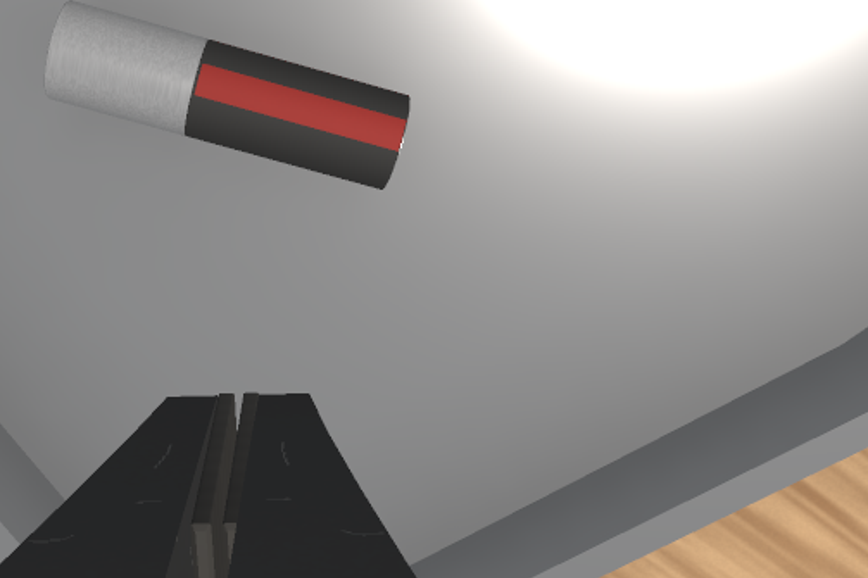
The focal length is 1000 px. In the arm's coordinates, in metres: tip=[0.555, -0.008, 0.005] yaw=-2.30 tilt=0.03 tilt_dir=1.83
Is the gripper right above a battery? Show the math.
Battery: pixel (225, 95)
Going straight down, the gripper lands at: (282, 208)
Error right in the picture ≈ -0.008 m
Error up in the picture ≈ 0.026 m
Picture right, in the arm's axes = (cos(yaw), sin(yaw)) = (cos(-2.30), sin(-2.30)) = (-0.666, -0.746)
Picture up, in the arm's axes = (-sin(yaw), cos(yaw)) = (0.746, -0.666)
Move = error right · picture right + error up · picture up = -0.008 · (-0.666, -0.746) + 0.026 · (0.746, -0.666) = (0.025, -0.011) m
New position = tip + move = (0.555, -0.008) + (0.025, -0.011) = (0.580, -0.019) m
Length of the move = √(0.025² + (-0.011)²) = 0.027 m
Lined up (within 0.02 m)? 0.027 ≥ 0.02, so no
